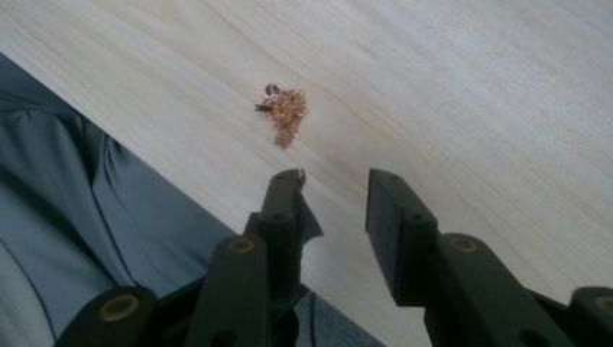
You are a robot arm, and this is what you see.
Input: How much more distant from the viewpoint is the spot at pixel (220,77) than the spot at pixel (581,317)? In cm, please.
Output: 7.9 centimeters
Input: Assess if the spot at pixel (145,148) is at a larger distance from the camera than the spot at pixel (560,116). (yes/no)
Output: yes
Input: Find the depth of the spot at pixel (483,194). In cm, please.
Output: 12.6 centimeters
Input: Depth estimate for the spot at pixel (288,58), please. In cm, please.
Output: 12.6 centimeters
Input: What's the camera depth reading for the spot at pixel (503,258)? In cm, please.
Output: 13.0 centimeters
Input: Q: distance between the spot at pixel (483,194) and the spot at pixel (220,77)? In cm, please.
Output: 11.8 centimeters
